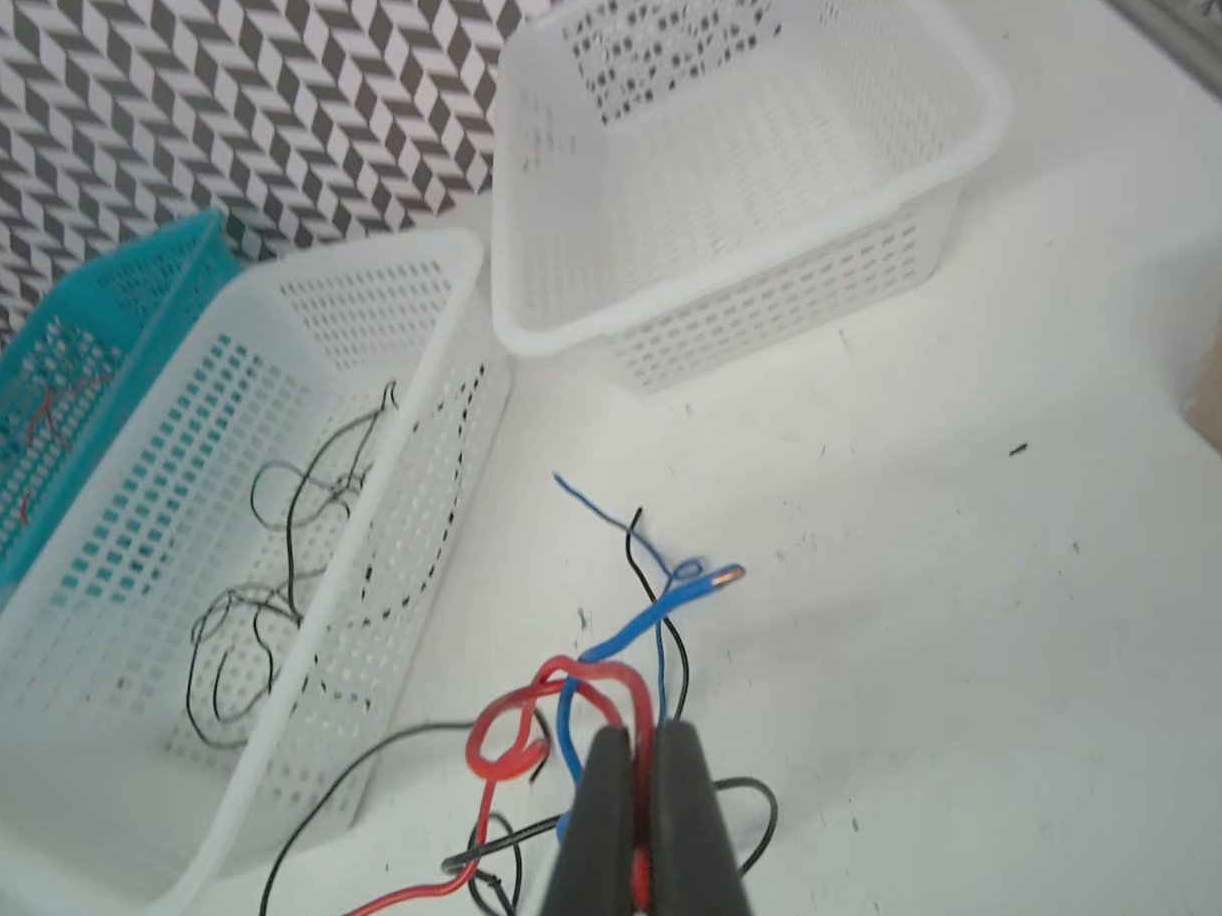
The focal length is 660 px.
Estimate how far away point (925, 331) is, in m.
0.357
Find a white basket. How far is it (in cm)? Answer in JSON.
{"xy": [751, 115], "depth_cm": 52.8}
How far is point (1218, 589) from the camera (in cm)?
24.2
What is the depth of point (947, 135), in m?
0.333
